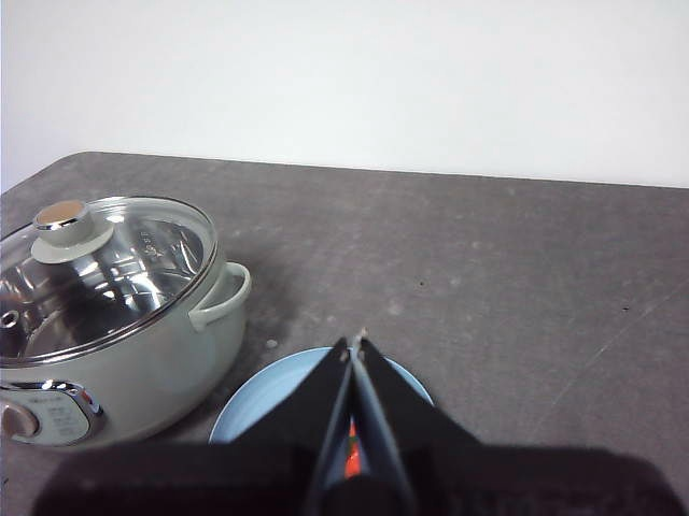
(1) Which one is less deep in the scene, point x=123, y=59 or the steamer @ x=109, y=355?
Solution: The steamer @ x=109, y=355.
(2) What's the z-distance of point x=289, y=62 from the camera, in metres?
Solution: 0.780 metres.
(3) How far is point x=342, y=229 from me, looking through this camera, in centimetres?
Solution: 70.4 centimetres.
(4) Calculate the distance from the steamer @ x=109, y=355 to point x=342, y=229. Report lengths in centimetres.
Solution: 39.1 centimetres.
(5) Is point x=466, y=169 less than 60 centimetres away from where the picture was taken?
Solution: No.
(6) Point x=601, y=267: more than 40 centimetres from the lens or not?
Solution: Yes.
